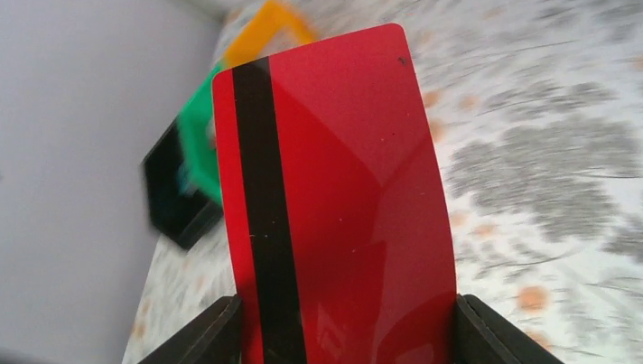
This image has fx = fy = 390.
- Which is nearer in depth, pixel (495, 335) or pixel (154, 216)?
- pixel (495, 335)
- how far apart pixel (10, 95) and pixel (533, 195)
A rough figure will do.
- 0.71 meters
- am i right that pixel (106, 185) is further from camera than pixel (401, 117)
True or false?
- true
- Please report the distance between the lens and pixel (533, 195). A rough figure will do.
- 0.32 meters
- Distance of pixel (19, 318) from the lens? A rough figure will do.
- 0.64 meters
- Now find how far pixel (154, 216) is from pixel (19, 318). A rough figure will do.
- 0.27 meters
